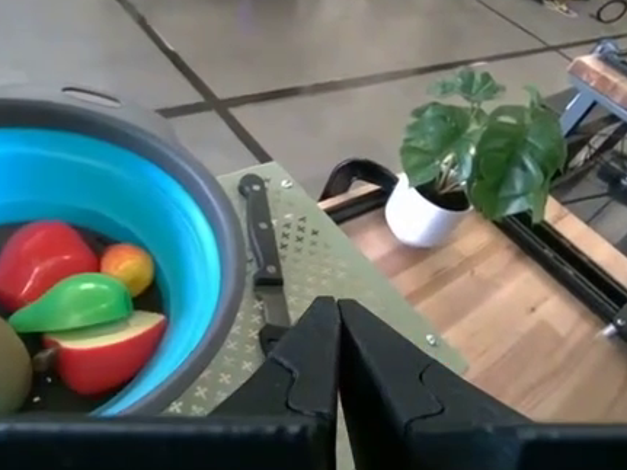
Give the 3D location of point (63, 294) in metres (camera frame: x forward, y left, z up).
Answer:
(0.222, 0.123, -0.029)

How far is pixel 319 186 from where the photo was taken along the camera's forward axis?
2.099 meters

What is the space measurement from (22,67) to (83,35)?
17.71 inches

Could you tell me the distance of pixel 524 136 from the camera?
47.7cm

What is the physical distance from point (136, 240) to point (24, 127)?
8.7cm

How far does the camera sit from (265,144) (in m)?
2.192

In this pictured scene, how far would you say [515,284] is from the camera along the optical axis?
25.51 inches

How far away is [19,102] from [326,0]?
389.1cm

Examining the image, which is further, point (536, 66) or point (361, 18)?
point (536, 66)

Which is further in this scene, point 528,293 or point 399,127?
point 399,127

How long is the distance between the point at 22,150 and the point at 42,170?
1.5 cm

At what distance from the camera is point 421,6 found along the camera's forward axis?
4292 millimetres

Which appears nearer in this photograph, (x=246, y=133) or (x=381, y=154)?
(x=246, y=133)

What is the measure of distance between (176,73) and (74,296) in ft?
7.865

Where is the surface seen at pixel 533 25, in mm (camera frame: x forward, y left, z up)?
(4868, -2205, 2112)

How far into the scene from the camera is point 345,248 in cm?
37.2

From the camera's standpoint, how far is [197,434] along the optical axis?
0.034m

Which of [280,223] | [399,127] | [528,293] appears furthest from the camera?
[399,127]

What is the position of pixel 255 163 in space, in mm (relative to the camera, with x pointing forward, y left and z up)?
(2075, 261, 314)

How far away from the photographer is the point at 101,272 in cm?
24.5

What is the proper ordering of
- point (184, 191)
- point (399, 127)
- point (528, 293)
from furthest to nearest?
point (399, 127) > point (528, 293) > point (184, 191)

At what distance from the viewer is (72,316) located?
8.54 inches

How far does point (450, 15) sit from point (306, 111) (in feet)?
8.651
